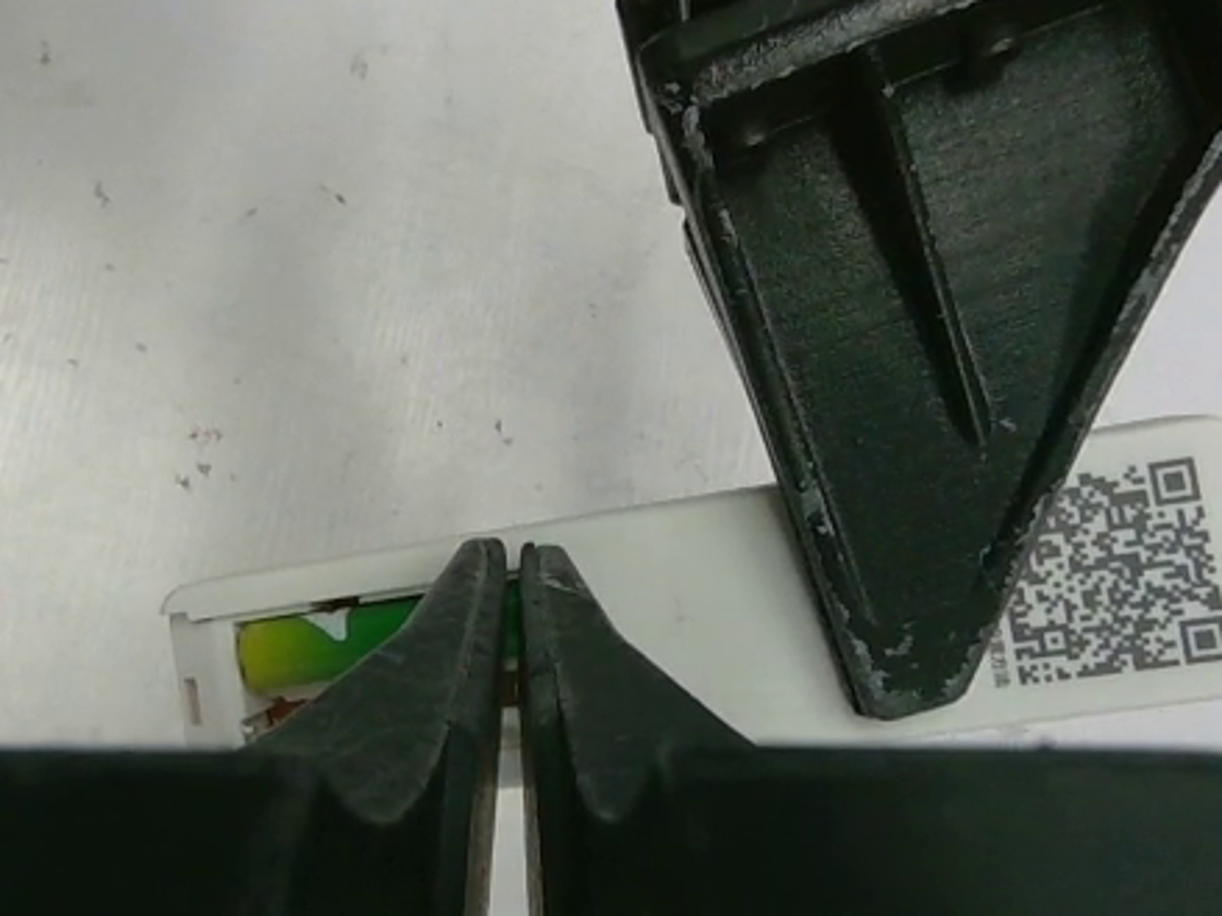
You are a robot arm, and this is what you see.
Q1. open gripper how much for the QR label at [1120, 588]?
A1. roughly 23 millimetres

Q2. What's the distance to the QR label at [1120, 588] from the camera position?
A2. roughly 134 millimetres

